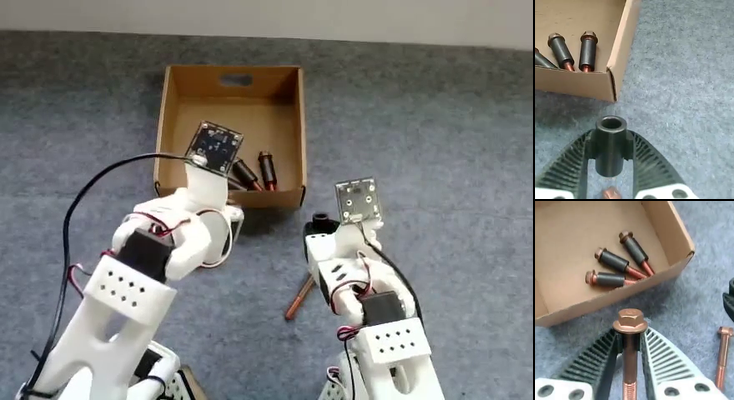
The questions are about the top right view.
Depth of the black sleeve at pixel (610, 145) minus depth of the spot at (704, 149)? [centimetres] -7.5
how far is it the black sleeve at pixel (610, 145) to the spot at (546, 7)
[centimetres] 24.2
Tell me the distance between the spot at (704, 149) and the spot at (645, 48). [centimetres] 13.5
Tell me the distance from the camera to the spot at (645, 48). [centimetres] 23.4
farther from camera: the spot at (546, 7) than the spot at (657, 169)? yes
